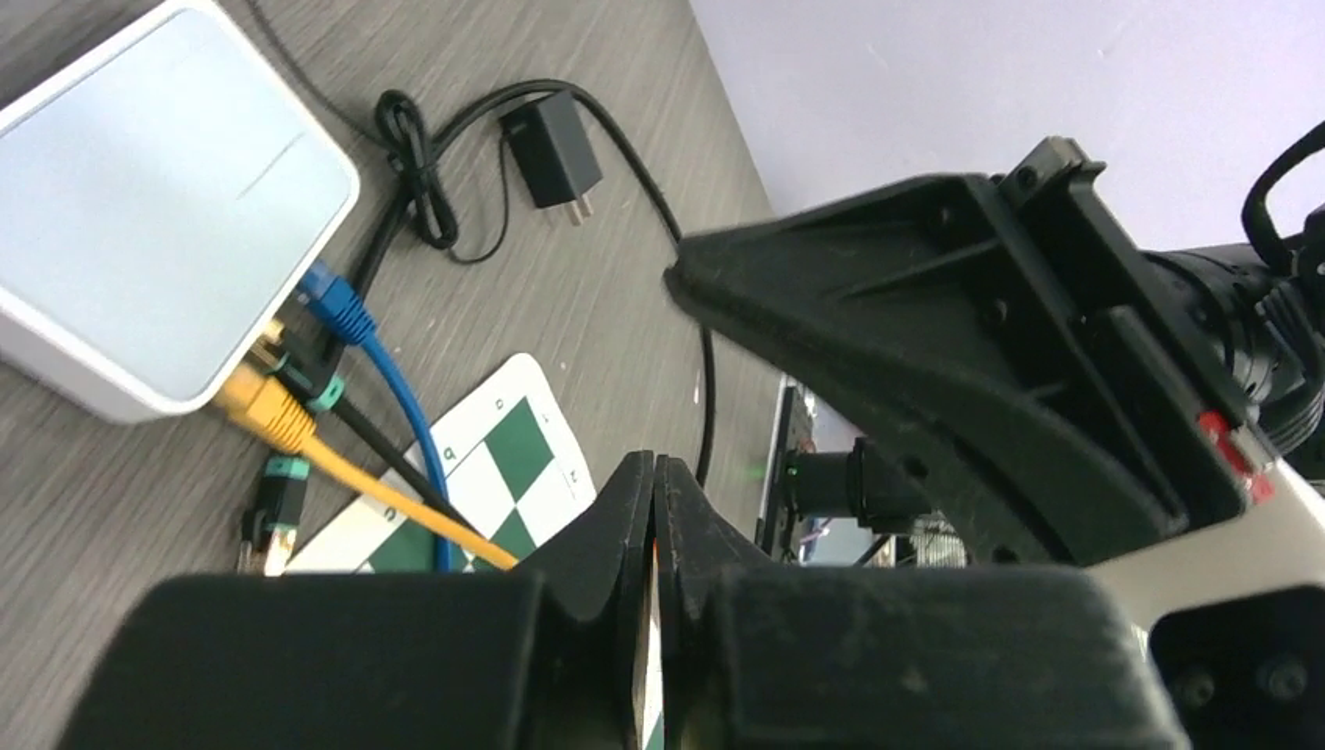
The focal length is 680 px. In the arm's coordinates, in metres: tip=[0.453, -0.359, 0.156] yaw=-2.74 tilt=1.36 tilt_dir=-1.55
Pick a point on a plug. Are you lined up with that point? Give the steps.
Plug: at (544, 132)
Going straight down, the gripper lands at: (295, 488)
Offset right in the picture: about 0.087 m
Offset up in the picture: about 0.176 m
Picture right, in the arm's axes = (cos(yaw), sin(yaw)) = (cos(-2.74), sin(-2.74)) = (-0.920, -0.391)
Picture up, in the arm's axes = (-sin(yaw), cos(yaw)) = (0.391, -0.920)
Move = offset right * picture right + offset up * picture up = 0.087 * (-0.920, -0.391) + 0.176 * (0.391, -0.920) = (-0.011, -0.196) m
Goal = tip + move = (0.453, -0.359) + (-0.011, -0.196) = (0.442, -0.555) m
Length of the move = sqrt((-0.011)^2 + (-0.196)^2) = 0.196 m
Lined up (within 0.02 m)? 0.196 >= 0.02, so no
